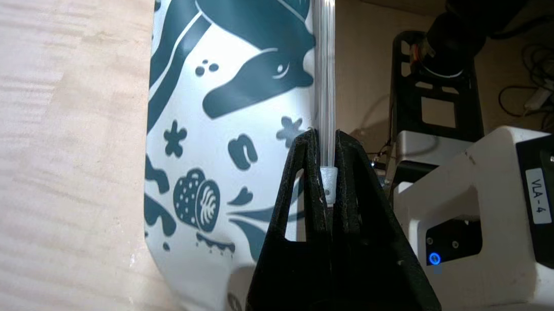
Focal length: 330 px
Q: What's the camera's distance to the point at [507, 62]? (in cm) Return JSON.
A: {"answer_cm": 140.3}
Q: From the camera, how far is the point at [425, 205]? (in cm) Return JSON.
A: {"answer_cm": 37.9}
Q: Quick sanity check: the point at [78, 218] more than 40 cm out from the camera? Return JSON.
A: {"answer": false}
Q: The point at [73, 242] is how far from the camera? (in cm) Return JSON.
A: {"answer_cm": 21.9}
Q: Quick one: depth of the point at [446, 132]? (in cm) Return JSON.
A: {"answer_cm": 50.7}
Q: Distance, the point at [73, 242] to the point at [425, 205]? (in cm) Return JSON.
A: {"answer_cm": 34.6}
